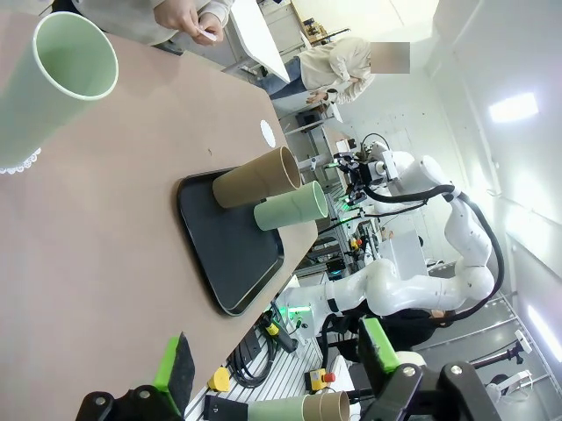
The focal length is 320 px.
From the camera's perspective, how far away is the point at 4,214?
23.2 centimetres

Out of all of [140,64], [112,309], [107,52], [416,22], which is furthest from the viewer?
[416,22]

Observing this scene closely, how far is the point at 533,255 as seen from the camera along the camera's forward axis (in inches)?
111.38

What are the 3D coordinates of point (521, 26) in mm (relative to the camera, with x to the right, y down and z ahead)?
(2171, -1689, 1827)

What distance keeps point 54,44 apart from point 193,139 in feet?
1.332

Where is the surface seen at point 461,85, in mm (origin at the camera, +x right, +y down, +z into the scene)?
(2483, -1767, 3527)

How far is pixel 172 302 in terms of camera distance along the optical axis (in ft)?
1.405

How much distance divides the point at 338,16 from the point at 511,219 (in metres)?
3.702

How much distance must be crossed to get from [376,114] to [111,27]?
457.0cm

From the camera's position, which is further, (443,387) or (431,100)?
(431,100)

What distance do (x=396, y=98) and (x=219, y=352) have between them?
4.823m

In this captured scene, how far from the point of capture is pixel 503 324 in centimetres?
297.5

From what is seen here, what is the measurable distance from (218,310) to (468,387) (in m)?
0.483

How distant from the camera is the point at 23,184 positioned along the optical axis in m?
0.260

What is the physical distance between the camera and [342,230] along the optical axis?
241.2cm

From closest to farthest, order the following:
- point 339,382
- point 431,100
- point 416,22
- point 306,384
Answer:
1. point 306,384
2. point 339,382
3. point 416,22
4. point 431,100

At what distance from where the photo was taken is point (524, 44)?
6.244ft

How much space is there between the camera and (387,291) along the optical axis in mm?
926

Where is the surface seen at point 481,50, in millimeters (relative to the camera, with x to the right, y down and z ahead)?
(2302, -1871, 2698)

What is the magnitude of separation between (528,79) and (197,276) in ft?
10.598

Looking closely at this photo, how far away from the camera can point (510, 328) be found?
9.386 feet

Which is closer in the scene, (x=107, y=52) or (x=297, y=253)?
(x=107, y=52)

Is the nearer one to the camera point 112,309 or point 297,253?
point 112,309
